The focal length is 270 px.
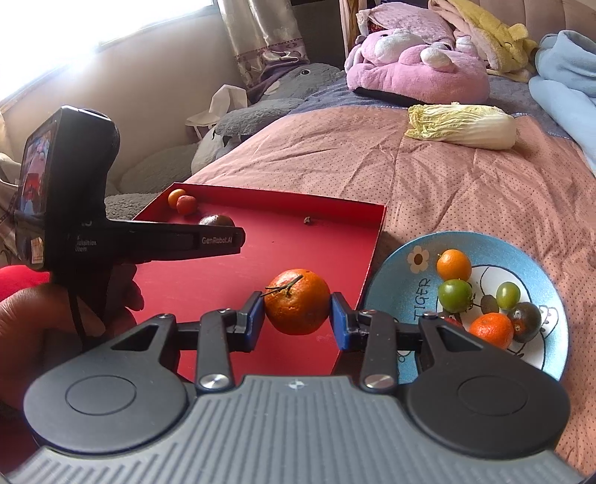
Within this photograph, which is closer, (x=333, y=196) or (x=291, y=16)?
(x=333, y=196)

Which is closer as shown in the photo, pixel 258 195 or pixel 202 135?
pixel 258 195

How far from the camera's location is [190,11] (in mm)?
1086

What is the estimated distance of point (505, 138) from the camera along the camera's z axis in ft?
1.180

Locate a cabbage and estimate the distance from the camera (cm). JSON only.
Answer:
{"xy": [462, 127], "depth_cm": 39.6}

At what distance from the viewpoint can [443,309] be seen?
9.17 inches

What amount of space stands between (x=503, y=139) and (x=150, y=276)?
58.7 cm

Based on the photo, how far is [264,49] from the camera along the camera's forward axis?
53.57 inches

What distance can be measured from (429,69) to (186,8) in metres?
1.384

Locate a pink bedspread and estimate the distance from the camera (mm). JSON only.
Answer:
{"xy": [373, 168], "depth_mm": 412}

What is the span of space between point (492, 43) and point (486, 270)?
108.3 centimetres

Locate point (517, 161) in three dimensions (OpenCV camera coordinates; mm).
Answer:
(362, -119, 341)

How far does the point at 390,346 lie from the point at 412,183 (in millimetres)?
344

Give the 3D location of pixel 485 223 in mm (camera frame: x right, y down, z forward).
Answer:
(230, -12, 287)

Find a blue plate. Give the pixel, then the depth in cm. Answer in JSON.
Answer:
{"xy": [402, 276], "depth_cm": 25.9}

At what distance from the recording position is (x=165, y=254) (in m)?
0.142

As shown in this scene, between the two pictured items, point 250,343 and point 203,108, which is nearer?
point 250,343

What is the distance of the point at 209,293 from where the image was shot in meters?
0.292

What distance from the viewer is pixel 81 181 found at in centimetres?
9.8

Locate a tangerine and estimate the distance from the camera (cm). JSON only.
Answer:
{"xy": [298, 302], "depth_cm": 12.6}

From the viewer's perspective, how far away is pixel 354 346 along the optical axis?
0.095 metres
